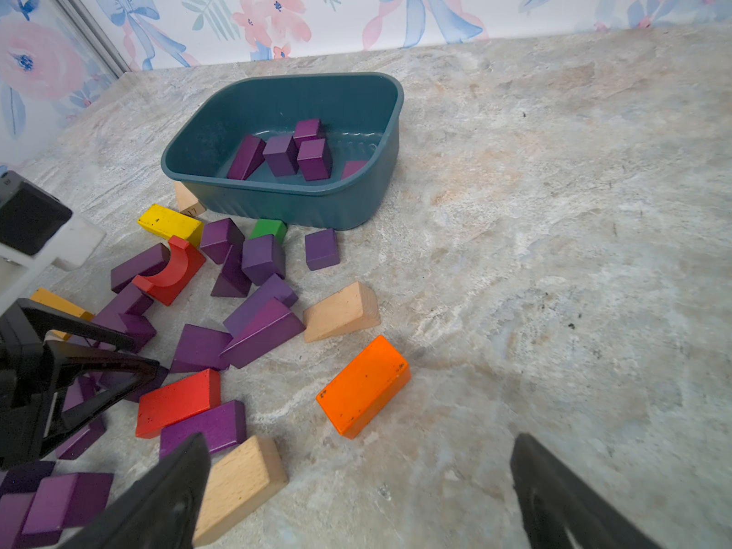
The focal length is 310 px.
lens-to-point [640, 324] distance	9.3 in
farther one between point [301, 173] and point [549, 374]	point [301, 173]
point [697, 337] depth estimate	8.9 in
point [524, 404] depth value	8.9 in
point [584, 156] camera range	12.9 in
